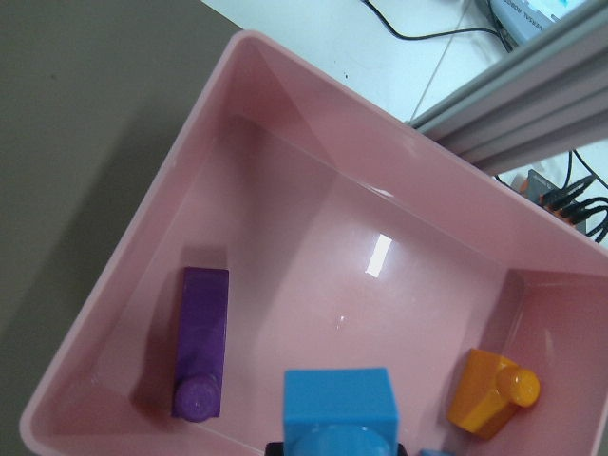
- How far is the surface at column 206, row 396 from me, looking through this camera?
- About 280 mm from the camera.
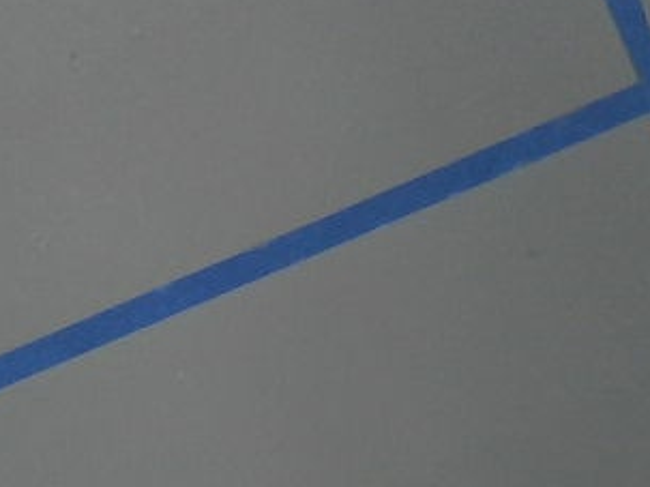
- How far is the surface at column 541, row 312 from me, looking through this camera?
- About 321 mm from the camera.
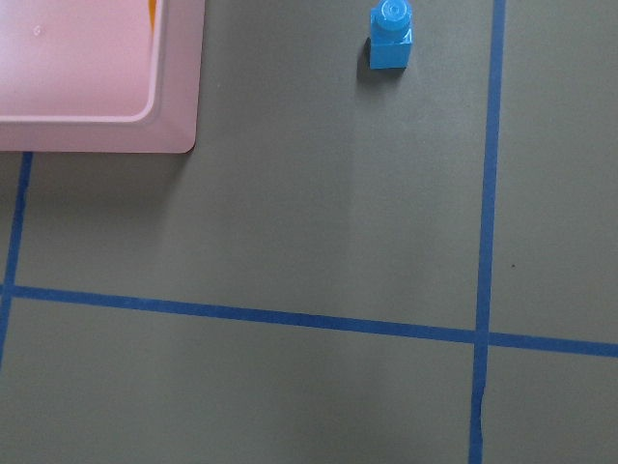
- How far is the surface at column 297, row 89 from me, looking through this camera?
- About 379 mm from the camera.
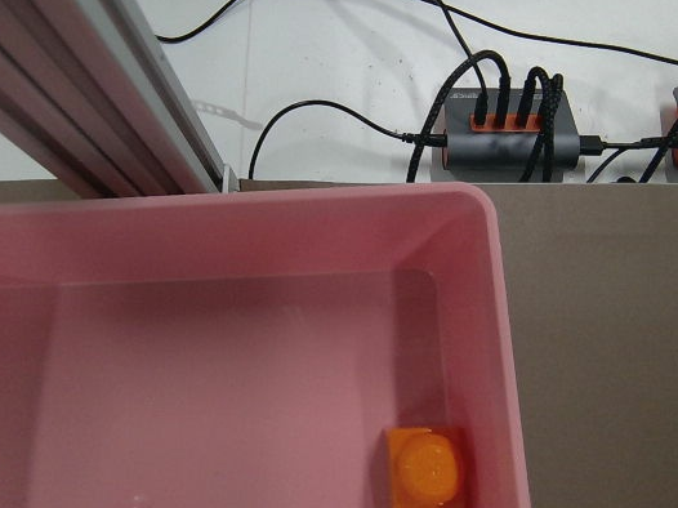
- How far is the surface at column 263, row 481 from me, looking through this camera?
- About 296 mm from the camera.
